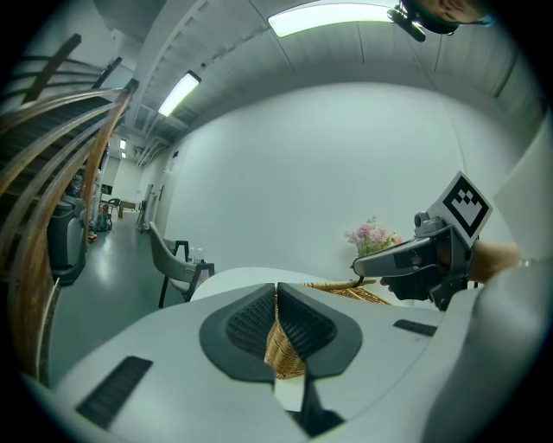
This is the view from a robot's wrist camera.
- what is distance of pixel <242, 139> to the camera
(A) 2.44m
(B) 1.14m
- B
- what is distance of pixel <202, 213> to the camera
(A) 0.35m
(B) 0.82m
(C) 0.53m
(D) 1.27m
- D
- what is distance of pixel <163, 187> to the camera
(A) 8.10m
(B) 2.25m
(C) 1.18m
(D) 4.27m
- B
